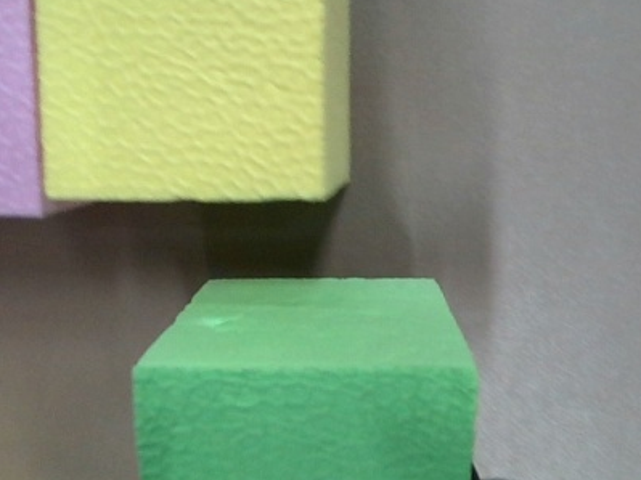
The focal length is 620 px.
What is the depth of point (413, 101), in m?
0.18
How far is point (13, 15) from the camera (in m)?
0.12
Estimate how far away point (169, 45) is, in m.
0.12
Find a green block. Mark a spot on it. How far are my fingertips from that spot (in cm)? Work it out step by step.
Where the fingertips would meet: pixel (319, 442), depth ≈ 16.4 cm
Green block: pixel (304, 406), depth ≈ 10.8 cm
Forward = object depth - fingertip depth = 10.8 - 16.4 = -5.6 cm
Right of the fingertips ≈ 0.1 cm
Down from the fingertips ≈ -2.6 cm
Distance = √(forward² + right² + down²) = √((-5.6)² + 0.1² + (-2.6)²) = 6.2 cm
